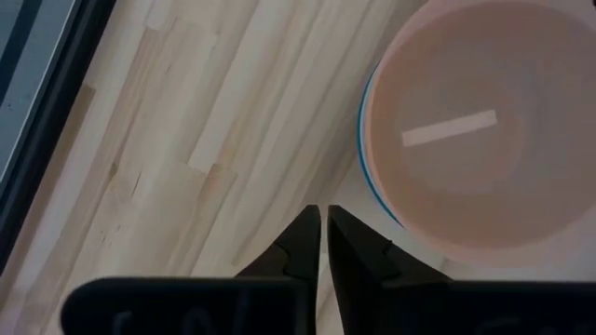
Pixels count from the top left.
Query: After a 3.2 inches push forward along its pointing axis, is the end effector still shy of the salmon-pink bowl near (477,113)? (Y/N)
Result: Y
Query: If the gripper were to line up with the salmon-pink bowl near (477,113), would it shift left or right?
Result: right
